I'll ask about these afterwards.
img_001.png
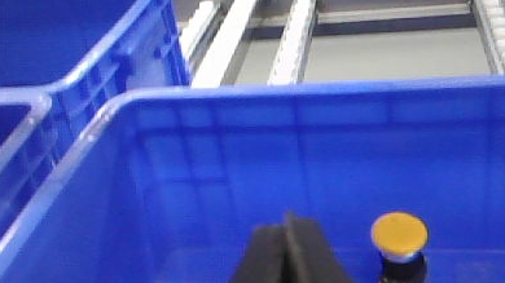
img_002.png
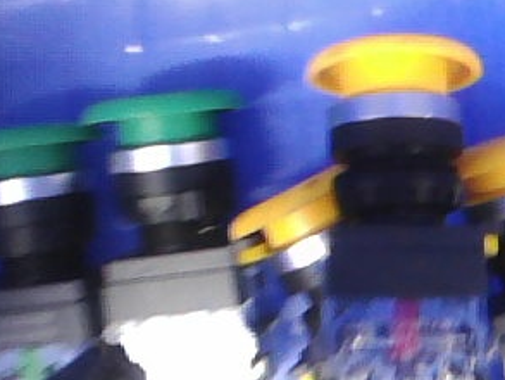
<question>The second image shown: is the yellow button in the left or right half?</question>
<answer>right</answer>
